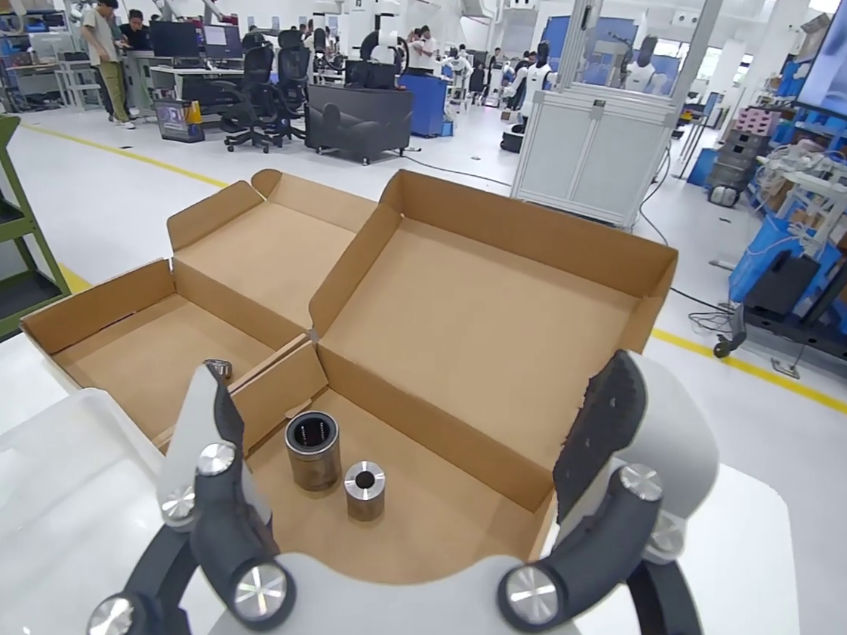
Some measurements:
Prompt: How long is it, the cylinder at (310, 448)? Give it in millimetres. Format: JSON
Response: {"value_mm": 83}

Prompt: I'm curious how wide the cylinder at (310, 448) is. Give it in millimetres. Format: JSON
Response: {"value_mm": 47}

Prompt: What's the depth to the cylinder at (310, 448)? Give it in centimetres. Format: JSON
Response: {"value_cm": 33.7}

